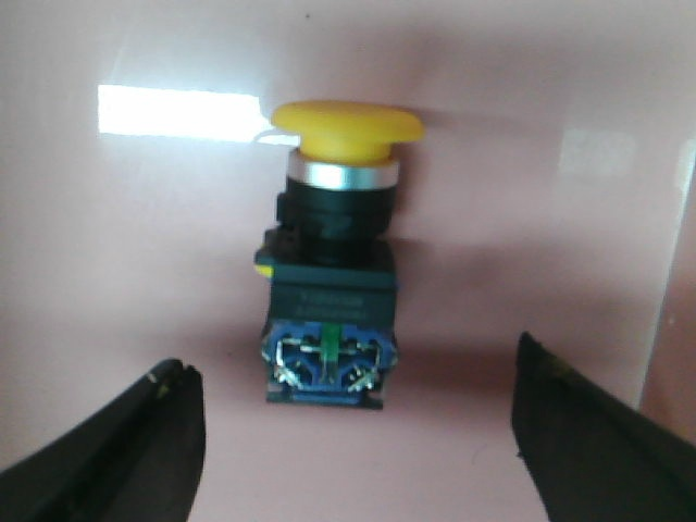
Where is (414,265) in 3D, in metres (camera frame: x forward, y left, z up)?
(0.168, -0.022, -0.006)

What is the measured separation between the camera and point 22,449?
0.179m

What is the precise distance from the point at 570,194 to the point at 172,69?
12.3 centimetres

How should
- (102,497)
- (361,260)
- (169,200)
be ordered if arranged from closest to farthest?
(102,497) → (361,260) → (169,200)

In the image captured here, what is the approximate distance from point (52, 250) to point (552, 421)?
14.5cm

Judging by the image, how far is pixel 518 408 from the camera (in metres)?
0.114

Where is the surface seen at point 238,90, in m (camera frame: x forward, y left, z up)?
(0.154, 0.030, 0.045)

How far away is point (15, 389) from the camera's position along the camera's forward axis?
6.85 inches

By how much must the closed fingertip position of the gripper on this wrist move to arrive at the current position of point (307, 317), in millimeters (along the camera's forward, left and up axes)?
(20, 13, 14)

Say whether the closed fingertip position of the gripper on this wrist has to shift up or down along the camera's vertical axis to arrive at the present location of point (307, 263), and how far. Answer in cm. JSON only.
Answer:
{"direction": "up", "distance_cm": 2.8}

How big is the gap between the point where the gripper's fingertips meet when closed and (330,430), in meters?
0.072

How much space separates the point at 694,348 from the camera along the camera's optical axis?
0.160 meters

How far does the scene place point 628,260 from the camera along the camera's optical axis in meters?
0.170

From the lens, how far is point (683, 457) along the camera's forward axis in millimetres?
73

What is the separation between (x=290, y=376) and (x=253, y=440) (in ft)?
0.171

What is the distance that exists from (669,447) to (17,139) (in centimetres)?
17.1

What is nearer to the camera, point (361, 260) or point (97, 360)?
point (361, 260)

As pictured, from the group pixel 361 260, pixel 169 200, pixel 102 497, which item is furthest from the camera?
pixel 169 200

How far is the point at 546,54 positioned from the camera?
15.4 centimetres

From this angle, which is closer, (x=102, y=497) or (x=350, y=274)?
(x=102, y=497)

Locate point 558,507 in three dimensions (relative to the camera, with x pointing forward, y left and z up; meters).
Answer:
(0.096, -0.038, -0.046)

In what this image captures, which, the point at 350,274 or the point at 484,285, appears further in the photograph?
the point at 484,285

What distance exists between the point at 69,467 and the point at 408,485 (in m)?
0.139

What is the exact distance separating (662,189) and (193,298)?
0.487 ft

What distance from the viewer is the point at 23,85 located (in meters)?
0.152

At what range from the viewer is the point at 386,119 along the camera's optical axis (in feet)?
0.405

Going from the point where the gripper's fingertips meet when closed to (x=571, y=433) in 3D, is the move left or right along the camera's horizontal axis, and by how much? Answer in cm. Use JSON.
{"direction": "right", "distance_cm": 3.5}
